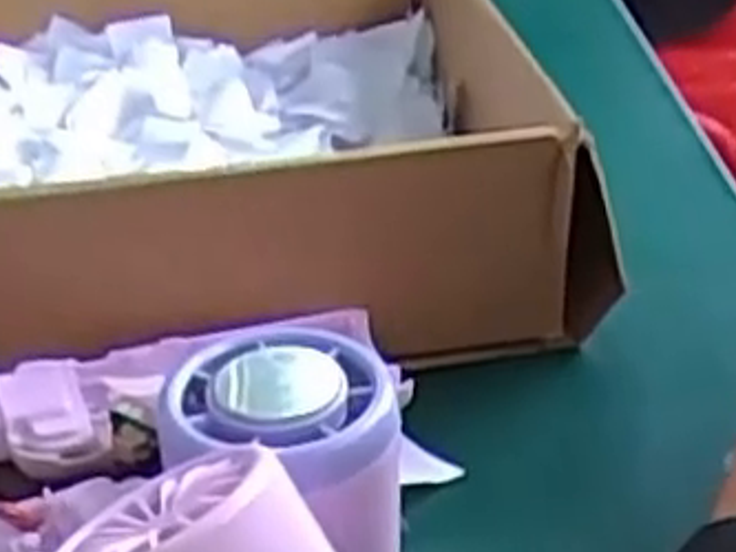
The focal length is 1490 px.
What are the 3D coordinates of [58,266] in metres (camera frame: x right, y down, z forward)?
(-0.084, -0.003, 0.409)

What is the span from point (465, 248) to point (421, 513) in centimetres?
8.5

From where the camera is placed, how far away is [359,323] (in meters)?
0.431

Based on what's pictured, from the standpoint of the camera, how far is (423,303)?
0.444 m

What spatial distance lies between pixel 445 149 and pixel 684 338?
0.358 ft

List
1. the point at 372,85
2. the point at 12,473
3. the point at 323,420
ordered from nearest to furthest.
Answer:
the point at 323,420, the point at 12,473, the point at 372,85

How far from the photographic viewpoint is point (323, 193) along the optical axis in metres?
0.418

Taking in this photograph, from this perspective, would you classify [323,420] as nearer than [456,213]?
Yes

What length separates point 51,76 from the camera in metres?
0.559

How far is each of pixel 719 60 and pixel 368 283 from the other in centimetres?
109.4

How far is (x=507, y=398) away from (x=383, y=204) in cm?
6.9

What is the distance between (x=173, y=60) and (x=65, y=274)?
17.2 centimetres

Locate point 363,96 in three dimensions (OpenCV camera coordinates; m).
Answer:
(-0.002, -0.068, 0.567)

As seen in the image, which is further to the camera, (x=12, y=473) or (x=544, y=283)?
(x=544, y=283)

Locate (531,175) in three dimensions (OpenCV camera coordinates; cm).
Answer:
(4.7, -2.9, 43.1)

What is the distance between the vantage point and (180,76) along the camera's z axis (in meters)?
0.563

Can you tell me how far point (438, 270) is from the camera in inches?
17.32

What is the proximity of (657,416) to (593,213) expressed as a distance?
0.210 ft

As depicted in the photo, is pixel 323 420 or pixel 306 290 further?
pixel 306 290

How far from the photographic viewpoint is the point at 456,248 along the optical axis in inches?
17.27

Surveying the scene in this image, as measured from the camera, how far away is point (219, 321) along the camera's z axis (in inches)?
16.87

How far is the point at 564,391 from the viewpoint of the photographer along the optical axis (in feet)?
1.474

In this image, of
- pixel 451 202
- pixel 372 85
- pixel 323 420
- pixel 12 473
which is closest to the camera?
pixel 323 420
